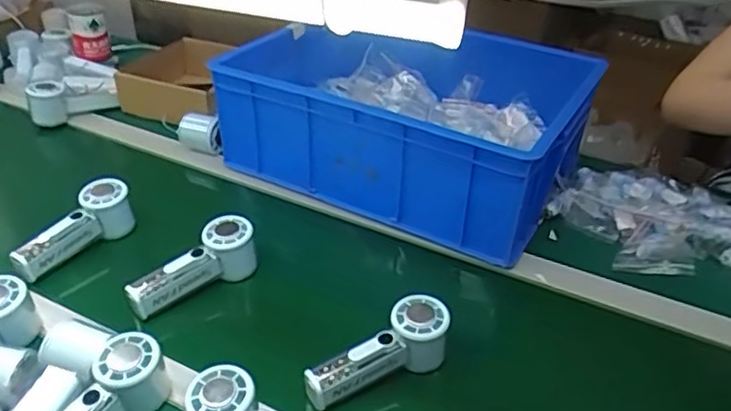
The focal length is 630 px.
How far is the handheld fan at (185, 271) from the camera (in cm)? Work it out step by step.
Edges: (124, 292), (254, 238)
True size ~ 16.0 cm
Size in the image = sqrt((254 - 124)**2 + (292 - 238)**2) = 141 px
Depth = focal length * true size / size in the image = 630 * 16.0 / 141 = 71.5 cm
